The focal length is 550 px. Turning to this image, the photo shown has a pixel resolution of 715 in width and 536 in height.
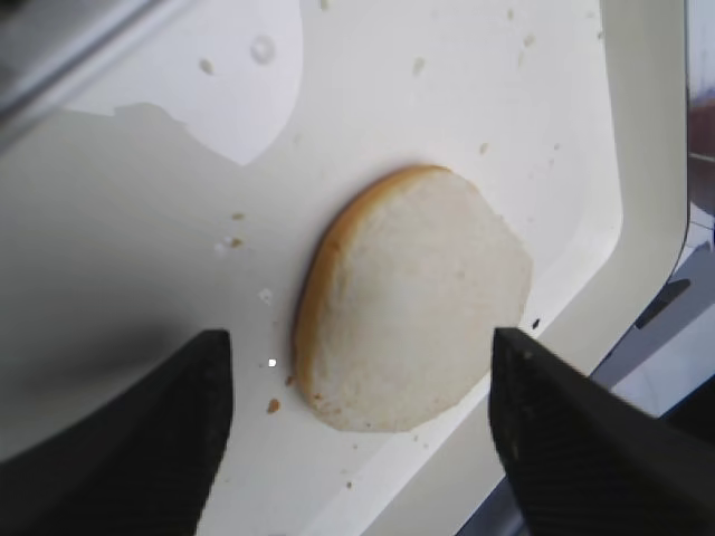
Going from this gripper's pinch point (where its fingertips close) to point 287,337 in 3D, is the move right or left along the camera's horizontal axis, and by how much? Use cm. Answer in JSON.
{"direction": "left", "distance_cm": 2.1}

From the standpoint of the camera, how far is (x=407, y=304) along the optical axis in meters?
0.166

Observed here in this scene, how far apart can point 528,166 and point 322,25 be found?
0.323ft

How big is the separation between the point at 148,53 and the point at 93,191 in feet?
0.096

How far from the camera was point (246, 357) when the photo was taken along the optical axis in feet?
0.490

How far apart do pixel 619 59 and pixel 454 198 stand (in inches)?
3.47

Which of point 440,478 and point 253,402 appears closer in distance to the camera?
point 253,402

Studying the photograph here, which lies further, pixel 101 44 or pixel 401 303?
pixel 401 303

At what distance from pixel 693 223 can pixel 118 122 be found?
243 mm

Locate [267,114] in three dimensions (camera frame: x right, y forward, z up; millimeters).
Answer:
(-21, 126, 29)

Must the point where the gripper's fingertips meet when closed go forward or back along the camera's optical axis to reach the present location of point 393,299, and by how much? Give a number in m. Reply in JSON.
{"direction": "forward", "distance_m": 0.040}

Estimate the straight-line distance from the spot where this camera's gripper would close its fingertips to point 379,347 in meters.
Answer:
0.044

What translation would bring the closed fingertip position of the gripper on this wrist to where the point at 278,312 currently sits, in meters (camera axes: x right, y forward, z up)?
(-0.023, 0.029, 0.009)

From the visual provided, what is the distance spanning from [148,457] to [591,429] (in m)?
0.062

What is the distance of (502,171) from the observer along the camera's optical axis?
0.185m

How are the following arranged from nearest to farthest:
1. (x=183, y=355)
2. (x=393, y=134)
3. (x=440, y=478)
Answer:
(x=183, y=355) < (x=393, y=134) < (x=440, y=478)

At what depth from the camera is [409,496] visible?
0.220m

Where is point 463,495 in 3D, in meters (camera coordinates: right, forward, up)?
(0.041, 0.217, -0.099)

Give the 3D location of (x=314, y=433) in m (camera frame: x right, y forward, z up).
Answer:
(-0.014, 0.178, -0.062)

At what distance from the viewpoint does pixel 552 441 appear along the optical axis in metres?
0.088

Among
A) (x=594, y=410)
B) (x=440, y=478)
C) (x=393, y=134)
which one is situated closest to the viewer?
(x=594, y=410)

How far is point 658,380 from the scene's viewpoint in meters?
0.473

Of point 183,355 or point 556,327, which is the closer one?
point 183,355

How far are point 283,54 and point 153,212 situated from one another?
0.045m

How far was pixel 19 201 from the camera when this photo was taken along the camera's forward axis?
10.3 cm

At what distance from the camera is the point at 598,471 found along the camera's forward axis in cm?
7.2

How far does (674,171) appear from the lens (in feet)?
0.714
